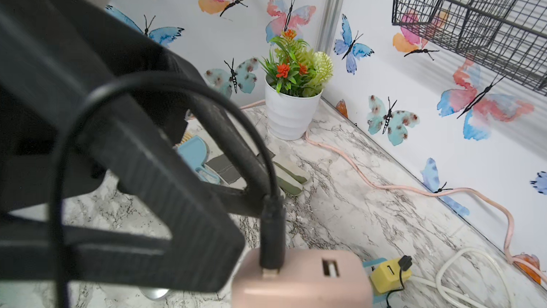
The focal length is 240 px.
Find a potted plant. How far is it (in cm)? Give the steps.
Location: (299, 69)
Edge pixels: (266, 74), (319, 99)
Size in the image = sqrt((319 - 266)^2 + (99 - 74)^2) = 59 px
Physical size: about 11.9 cm
Depth = focal length * physical size / size in the image = 240 * 11.9 / 59 = 48.4 cm
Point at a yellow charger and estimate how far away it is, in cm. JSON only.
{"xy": [383, 277], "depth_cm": 31.3}
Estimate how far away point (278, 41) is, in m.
0.467
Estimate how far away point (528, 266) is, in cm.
45.6
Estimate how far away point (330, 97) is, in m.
0.764
